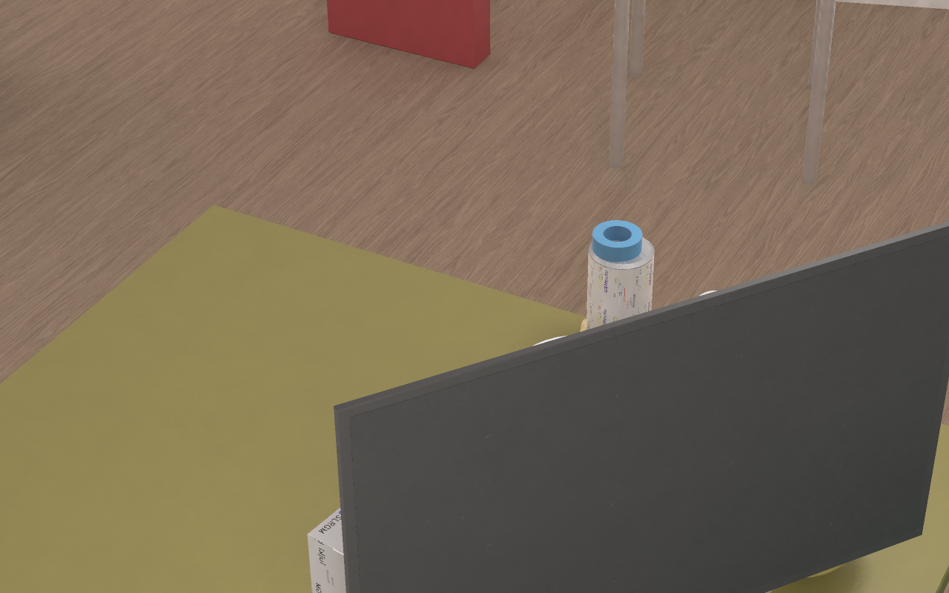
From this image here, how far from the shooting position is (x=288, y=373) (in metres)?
2.196

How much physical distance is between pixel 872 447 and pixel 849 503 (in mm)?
62

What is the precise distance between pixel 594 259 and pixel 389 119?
6.134 ft

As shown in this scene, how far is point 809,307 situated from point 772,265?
1.959 metres

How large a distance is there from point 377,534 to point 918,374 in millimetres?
515

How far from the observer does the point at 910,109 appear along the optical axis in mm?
3959

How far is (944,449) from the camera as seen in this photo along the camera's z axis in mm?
2075

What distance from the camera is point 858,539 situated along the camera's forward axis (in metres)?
1.756

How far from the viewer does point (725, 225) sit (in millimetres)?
3607

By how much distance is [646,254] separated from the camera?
6.989 ft

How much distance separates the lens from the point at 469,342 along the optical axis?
224.3 centimetres

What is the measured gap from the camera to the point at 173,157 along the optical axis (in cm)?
383.0

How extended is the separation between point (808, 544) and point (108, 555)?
71.5 cm

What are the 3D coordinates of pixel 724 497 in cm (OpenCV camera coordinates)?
(21.5, 17.3, 163.9)

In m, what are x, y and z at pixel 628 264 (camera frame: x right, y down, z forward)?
(0.171, -0.035, 2.115)

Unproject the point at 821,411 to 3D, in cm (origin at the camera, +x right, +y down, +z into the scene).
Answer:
(29.8, 9.8, 163.5)

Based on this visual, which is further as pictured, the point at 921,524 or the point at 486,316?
the point at 486,316

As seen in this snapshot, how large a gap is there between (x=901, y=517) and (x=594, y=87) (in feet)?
7.785

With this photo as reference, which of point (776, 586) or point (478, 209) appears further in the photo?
point (478, 209)

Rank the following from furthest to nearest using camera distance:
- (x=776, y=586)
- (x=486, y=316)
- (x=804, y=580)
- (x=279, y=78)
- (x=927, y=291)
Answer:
(x=279, y=78)
(x=486, y=316)
(x=804, y=580)
(x=776, y=586)
(x=927, y=291)

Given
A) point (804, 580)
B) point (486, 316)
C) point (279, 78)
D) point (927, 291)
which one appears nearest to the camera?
point (927, 291)

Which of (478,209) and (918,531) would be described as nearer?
(918,531)

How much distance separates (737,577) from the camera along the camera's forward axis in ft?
5.598
